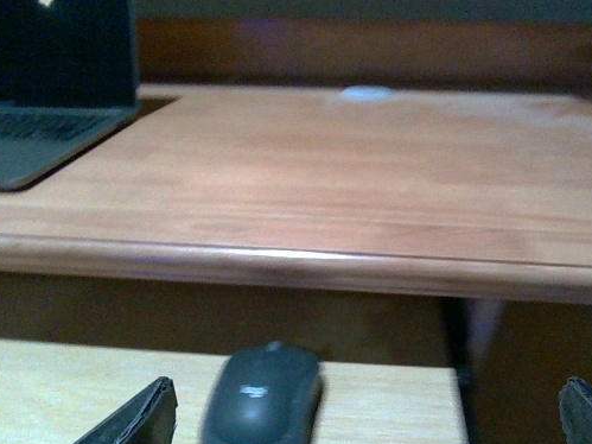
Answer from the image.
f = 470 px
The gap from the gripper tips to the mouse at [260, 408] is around 6.0 in.
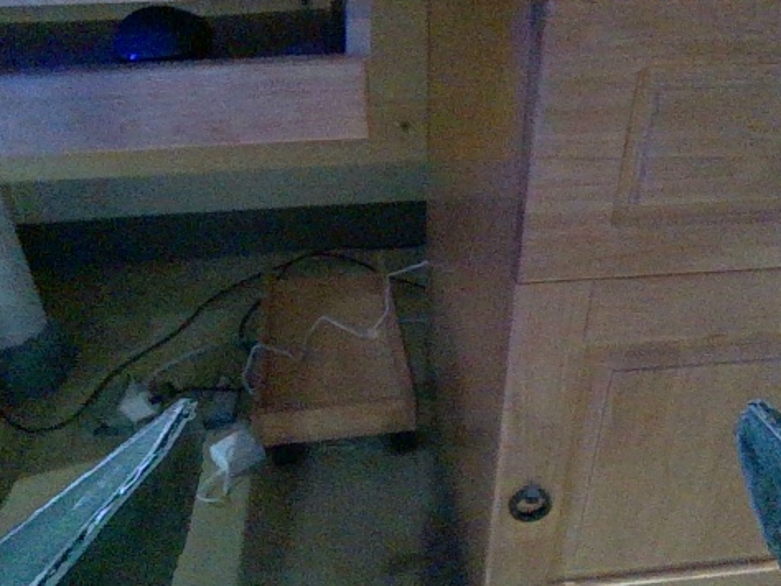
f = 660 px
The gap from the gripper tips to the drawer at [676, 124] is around 14.7 in.
